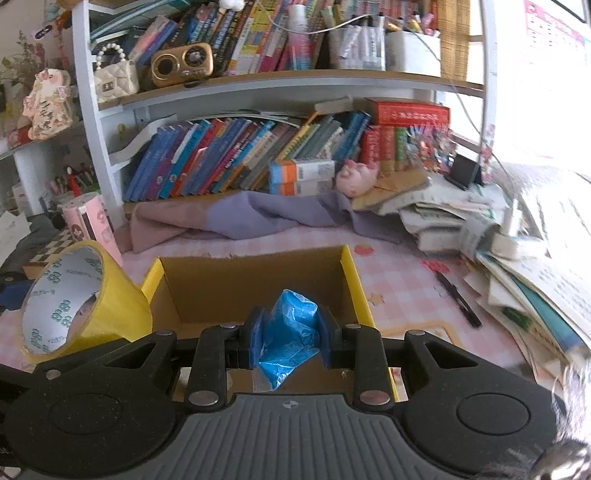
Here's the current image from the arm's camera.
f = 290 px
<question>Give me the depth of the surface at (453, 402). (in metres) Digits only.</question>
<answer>0.049</answer>
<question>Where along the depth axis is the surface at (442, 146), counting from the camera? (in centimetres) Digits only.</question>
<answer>63.3</answer>
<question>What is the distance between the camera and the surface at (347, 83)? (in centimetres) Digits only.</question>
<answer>62.7</answer>
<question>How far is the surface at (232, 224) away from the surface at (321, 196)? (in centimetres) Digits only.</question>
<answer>21.2</answer>
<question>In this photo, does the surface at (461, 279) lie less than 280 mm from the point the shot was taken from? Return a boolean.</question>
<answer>False</answer>
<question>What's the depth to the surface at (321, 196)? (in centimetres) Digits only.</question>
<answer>65.9</answer>
